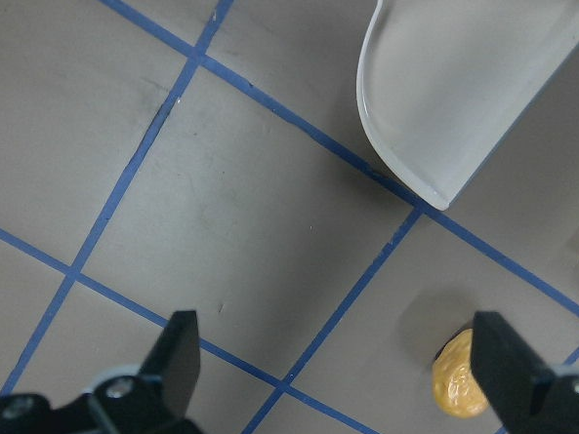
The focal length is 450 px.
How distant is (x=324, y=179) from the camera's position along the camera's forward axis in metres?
0.406

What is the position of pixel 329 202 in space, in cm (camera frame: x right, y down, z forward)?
(3.7, -1.3, 41.1)

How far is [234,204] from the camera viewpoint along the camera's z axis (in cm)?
40.8

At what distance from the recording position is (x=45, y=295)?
424 mm

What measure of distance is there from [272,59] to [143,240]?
0.646ft

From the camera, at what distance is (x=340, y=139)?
39.8 cm

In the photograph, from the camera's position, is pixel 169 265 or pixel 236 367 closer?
pixel 169 265

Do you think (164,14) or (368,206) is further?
(368,206)

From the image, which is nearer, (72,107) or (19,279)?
(72,107)

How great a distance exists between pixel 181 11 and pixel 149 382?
1.105 ft

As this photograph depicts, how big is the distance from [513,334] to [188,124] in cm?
32.4

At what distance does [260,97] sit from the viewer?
0.386 m

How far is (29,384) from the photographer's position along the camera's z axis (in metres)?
0.447

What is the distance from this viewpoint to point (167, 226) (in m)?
0.411

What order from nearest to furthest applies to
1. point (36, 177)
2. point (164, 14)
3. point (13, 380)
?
point (164, 14) → point (36, 177) → point (13, 380)

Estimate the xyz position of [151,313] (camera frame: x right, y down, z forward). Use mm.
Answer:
(-131, 92, 432)

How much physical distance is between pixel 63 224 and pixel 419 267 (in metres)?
0.330

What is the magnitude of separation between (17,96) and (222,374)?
31.1 centimetres

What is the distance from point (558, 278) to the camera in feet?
1.440

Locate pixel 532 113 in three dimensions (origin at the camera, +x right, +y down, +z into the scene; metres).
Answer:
(0.218, -0.093, 0.399)

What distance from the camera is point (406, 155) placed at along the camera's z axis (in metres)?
0.405

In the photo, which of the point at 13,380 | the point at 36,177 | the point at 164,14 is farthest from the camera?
the point at 13,380

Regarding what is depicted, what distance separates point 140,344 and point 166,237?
0.370 feet
